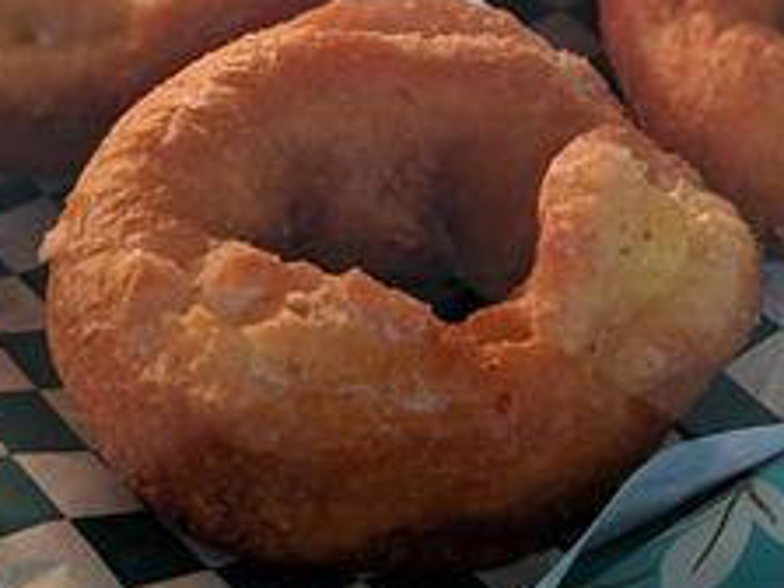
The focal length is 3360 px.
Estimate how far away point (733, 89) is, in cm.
44.2
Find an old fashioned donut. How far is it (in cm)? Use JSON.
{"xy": [316, 316], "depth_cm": 39.7}
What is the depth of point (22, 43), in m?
0.449
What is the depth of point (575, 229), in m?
0.409
